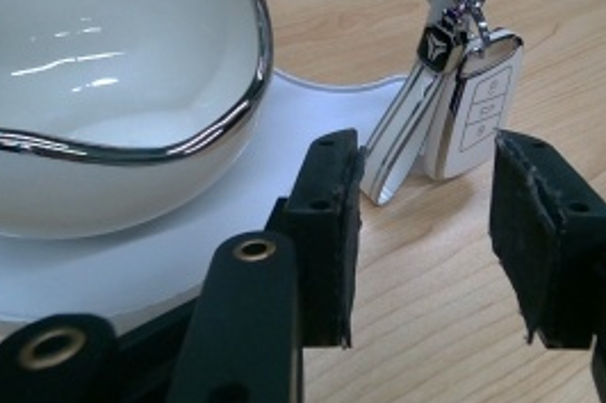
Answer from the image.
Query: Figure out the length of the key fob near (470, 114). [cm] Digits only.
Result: 6.9
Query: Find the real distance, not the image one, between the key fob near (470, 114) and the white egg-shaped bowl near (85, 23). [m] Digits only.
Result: 0.168
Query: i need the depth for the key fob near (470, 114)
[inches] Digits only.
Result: 8.3
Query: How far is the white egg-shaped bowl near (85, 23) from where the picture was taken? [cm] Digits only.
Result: 20.9
